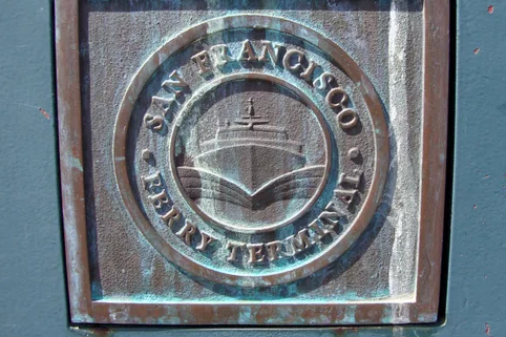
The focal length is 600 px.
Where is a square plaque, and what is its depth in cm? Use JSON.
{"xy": [253, 146], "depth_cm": 38.8}
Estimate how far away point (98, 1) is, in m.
0.381
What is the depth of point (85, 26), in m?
0.383
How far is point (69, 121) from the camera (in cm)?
38.6
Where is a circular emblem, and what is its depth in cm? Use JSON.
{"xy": [250, 151], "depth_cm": 38.8}
